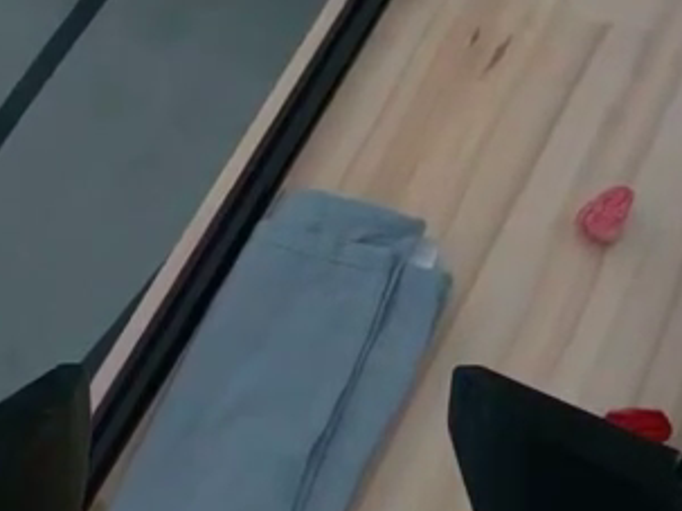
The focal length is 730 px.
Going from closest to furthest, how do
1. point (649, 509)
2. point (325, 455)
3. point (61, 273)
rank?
1. point (649, 509)
2. point (325, 455)
3. point (61, 273)

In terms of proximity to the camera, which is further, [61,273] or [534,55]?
[61,273]

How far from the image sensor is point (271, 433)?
1.264 feet

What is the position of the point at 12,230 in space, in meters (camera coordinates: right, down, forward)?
(-0.710, -0.055, 1.482)

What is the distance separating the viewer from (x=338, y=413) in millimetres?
387

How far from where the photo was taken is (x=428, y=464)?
0.39 m

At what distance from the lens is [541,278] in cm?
42.5

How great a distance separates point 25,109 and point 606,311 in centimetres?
154.4

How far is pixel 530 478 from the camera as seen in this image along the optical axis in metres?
0.09

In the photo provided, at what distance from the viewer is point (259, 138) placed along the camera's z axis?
1.566 feet

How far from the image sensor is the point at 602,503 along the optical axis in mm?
78

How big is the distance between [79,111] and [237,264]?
1.33 m

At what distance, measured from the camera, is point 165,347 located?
41.3 centimetres

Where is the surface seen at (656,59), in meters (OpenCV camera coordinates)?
(0.183, -0.116, 0.476)

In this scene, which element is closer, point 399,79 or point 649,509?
point 649,509

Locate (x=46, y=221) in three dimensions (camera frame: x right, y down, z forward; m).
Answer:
(-0.632, -0.074, 1.484)

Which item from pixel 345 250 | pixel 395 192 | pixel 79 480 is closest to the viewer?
pixel 79 480

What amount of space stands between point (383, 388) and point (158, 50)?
56.83 inches

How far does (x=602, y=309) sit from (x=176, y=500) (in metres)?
0.25

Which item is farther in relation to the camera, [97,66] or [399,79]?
[97,66]

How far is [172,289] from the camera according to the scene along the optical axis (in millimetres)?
428

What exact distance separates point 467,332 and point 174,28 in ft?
4.79

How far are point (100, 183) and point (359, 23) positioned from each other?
113.8 cm
